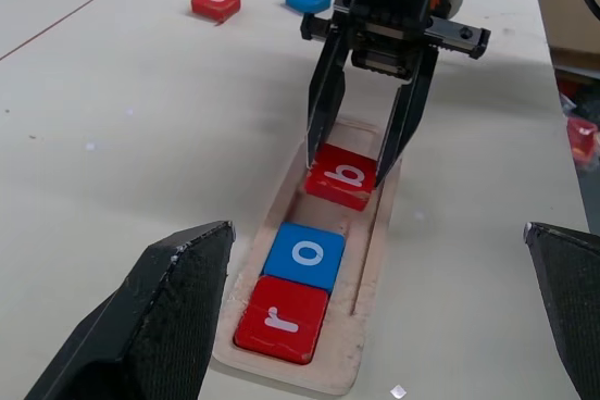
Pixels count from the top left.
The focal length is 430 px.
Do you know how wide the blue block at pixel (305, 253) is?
Approximately 2.9cm.
